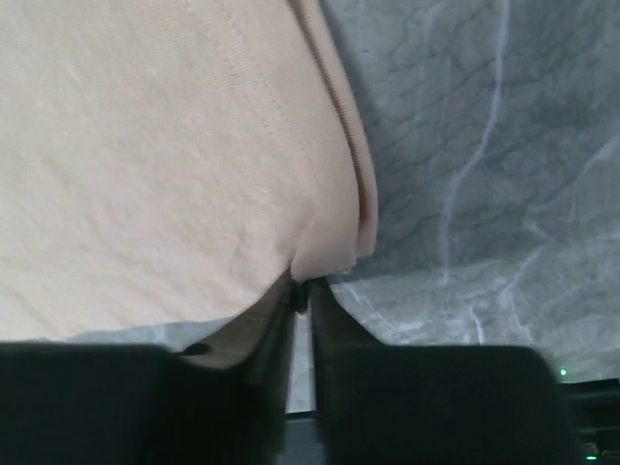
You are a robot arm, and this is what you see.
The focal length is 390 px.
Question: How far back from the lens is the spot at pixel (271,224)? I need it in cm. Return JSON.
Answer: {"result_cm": 13.5}

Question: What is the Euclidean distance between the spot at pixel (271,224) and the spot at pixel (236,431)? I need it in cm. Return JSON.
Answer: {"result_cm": 8.7}

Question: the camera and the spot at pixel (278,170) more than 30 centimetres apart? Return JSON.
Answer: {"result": false}

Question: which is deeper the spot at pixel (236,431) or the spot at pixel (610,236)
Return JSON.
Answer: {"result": "spot at pixel (610,236)"}

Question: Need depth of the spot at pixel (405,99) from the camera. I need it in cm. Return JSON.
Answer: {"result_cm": 9.9}

